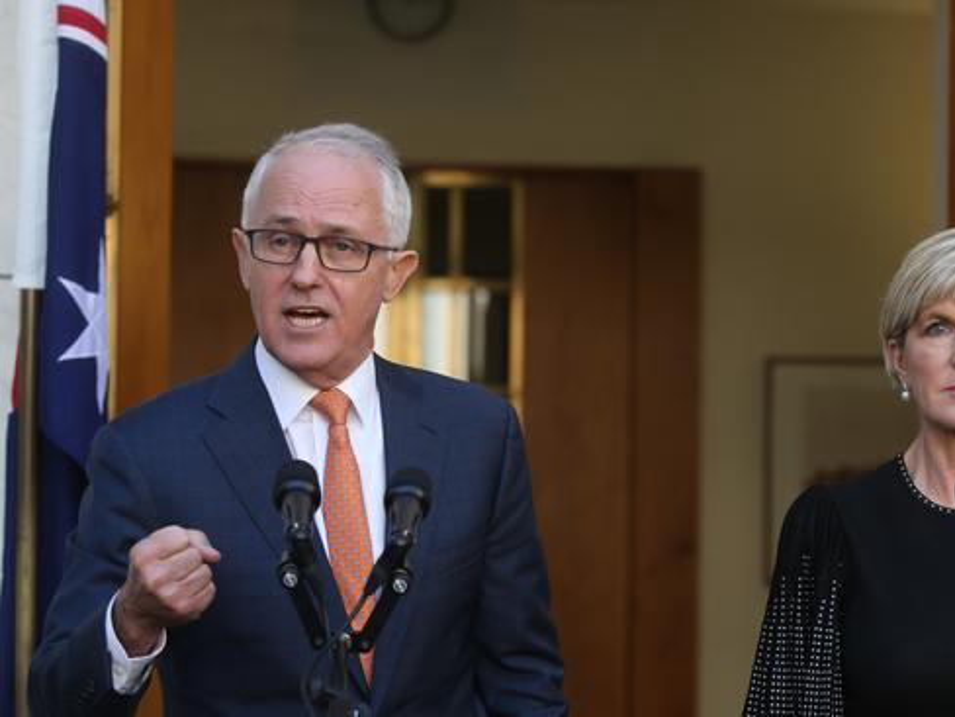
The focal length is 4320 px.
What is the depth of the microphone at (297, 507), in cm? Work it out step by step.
Edge pixels: (297, 459), (297, 568)
Real size parallel to the image plane ≈ 11.4 cm
Apparent size = 568 - 459 = 109 px
Depth = focal length · real size / apparent size = 4320 · 11.4 / 109 = 451.8 cm
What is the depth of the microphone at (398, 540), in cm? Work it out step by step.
Edge pixels: (413, 468), (390, 592)
Real size parallel to the image plane ≈ 13.4 cm
Apparent size = √((413 - 390)² + (592 - 468)²) = 126 px
Depth = focal length · real size / apparent size = 4320 · 13.4 / 126 = 459.4 cm
